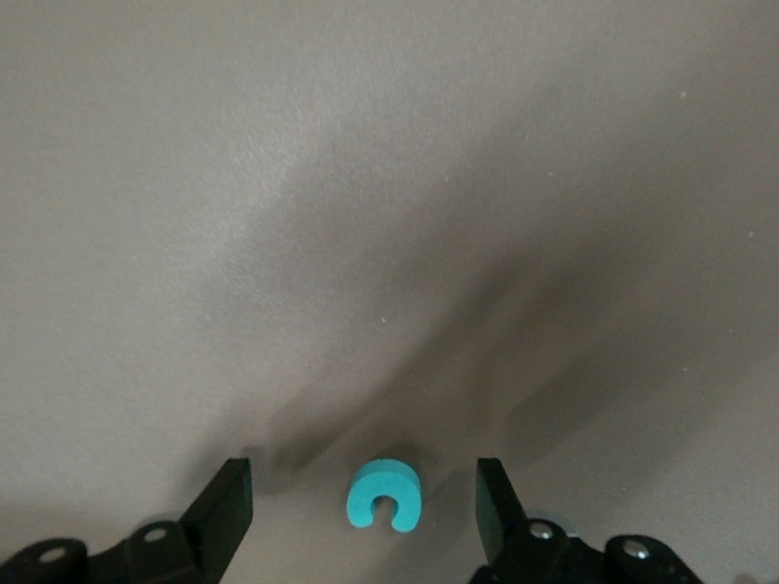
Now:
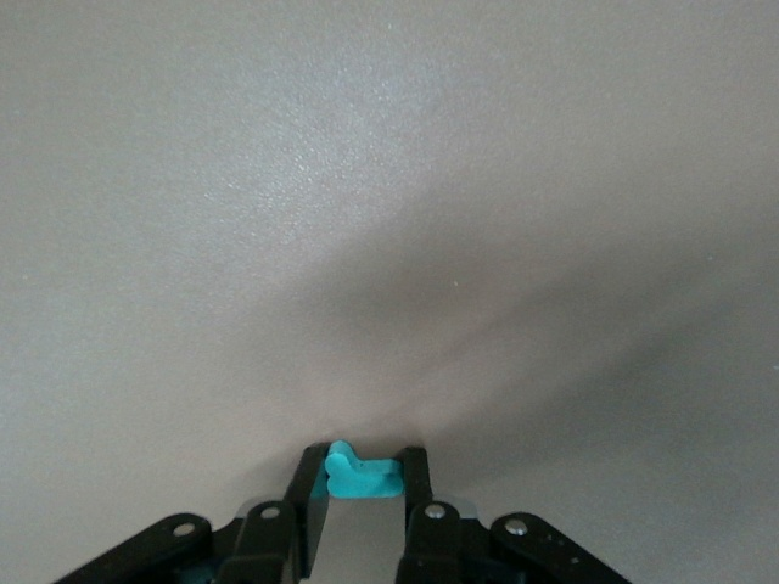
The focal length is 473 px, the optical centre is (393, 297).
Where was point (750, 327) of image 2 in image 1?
out of view
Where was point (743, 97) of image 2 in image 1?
out of view
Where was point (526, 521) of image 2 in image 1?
on the gripper
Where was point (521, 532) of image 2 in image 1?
on the gripper
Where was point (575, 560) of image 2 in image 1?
on the gripper
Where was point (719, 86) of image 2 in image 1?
out of view
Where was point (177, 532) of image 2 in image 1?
on the gripper
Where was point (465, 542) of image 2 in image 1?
on the gripper
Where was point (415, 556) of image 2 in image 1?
on the gripper
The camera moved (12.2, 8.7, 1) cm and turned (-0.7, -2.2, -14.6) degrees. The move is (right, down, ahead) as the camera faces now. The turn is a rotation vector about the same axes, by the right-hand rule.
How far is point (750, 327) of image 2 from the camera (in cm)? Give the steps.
Match in image 1: out of view, so can't triangulate
Estimated depth ≈ 14.2 cm
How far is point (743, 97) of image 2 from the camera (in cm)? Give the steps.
Match in image 1: out of view, so can't triangulate
Estimated depth ≈ 13.2 cm
